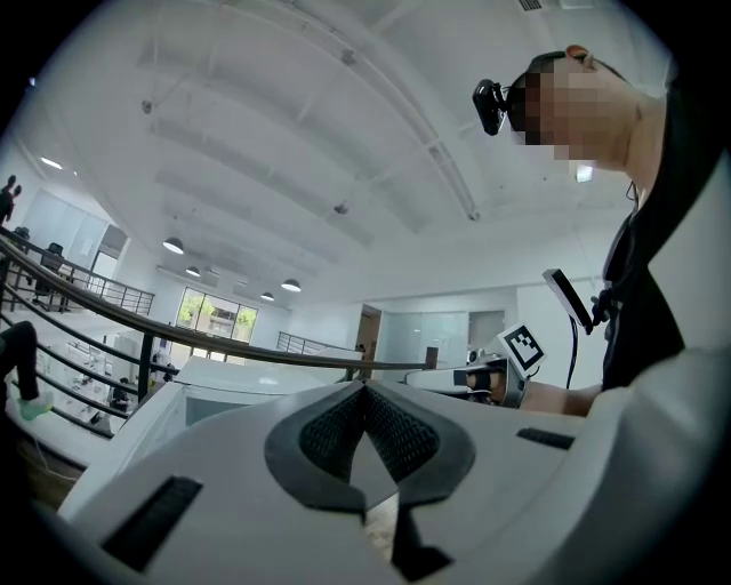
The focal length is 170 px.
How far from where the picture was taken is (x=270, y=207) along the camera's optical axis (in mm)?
3594

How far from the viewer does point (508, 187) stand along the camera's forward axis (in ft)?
6.533

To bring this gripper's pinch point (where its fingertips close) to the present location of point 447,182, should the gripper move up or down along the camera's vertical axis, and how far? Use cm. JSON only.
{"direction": "up", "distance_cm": 170.5}

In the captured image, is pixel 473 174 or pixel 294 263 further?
pixel 294 263

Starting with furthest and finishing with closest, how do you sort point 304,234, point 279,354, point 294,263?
point 294,263, point 304,234, point 279,354

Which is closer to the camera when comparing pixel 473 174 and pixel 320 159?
pixel 473 174

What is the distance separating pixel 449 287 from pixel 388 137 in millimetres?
2576

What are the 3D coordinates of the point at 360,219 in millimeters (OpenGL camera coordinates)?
(-127, 1752, -3853)

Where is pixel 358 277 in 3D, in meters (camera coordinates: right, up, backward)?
(-0.211, 0.480, -4.691)

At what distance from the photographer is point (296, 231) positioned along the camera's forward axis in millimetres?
4438

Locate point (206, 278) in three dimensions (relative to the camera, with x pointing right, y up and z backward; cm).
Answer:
(-593.0, 61.1, -506.1)

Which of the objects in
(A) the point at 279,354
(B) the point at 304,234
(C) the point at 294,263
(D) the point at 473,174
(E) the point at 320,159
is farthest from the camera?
(C) the point at 294,263

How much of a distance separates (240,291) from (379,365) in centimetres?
665.3

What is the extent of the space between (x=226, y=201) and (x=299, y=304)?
4.309 metres

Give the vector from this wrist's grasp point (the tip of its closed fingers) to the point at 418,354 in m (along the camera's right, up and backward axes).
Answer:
(1.590, -1.772, -4.837)

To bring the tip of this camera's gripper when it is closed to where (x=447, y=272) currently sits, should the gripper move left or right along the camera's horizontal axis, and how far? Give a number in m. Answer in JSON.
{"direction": "right", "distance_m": 1.494}

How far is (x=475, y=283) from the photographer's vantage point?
2.576 meters

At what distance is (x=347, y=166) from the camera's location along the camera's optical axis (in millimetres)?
2379

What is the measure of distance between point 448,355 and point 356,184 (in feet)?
15.276

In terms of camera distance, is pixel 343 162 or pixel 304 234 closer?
pixel 343 162

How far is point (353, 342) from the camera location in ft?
15.910

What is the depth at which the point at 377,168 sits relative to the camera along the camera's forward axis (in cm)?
246.3

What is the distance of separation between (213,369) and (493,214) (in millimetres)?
3814

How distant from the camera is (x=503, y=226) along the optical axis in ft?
7.892

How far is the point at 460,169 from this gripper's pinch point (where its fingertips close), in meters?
2.913

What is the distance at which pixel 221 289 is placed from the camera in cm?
540.0

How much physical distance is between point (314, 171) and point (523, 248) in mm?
3771
